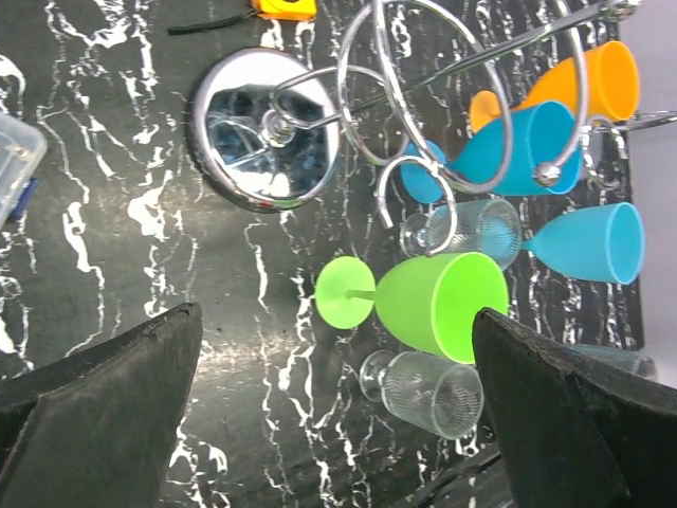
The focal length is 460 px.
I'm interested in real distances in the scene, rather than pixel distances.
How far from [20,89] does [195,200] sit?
0.466 feet

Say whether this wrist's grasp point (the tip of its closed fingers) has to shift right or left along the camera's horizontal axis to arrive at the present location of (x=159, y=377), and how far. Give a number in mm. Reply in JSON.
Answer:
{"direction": "left", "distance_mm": 44}

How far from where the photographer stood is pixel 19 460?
0.216 ft

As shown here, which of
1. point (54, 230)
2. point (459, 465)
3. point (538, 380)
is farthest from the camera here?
point (459, 465)

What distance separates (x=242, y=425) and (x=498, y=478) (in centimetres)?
40.0

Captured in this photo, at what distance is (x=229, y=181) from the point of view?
392 millimetres

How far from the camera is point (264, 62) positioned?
40.6 centimetres

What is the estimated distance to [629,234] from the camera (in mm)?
499

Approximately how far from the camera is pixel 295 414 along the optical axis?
0.443 metres

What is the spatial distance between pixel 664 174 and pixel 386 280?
69.7cm

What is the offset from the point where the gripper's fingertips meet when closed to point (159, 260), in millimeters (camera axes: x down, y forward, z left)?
(-13, 224, 145)

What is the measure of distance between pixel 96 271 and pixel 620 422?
1.178 ft

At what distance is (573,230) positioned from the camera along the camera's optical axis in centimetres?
48.5

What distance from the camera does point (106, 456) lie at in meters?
0.090

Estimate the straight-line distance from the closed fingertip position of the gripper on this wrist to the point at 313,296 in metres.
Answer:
0.307

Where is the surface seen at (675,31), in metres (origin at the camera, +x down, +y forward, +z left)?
(-0.368, 0.745, -0.557)

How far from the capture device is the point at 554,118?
42.0 cm

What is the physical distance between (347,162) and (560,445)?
413 millimetres

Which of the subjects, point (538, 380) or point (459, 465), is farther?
point (459, 465)

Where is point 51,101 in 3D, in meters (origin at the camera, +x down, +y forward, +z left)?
(-0.111, 0.332, 0.209)

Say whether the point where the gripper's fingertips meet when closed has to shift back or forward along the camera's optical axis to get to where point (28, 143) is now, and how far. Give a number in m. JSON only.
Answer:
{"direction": "forward", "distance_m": 0.142}

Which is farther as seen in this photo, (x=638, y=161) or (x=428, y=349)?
(x=638, y=161)

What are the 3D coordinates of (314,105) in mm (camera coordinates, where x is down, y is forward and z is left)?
(-141, 434, 22)

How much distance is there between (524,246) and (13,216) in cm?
52.7

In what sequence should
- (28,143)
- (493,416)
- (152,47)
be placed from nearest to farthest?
1. (493,416)
2. (28,143)
3. (152,47)

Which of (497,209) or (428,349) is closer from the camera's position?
(428,349)

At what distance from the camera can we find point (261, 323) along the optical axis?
0.423m
